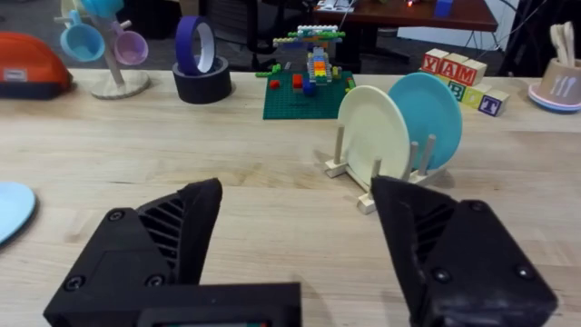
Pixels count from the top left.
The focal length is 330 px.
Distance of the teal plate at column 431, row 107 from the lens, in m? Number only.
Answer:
0.372
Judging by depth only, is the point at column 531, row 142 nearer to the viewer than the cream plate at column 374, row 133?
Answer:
No
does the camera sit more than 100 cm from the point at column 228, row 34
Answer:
Yes
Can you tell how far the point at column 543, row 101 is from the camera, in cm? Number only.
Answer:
52.6
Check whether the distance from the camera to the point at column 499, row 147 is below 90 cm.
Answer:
Yes
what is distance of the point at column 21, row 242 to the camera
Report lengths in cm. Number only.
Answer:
34.4
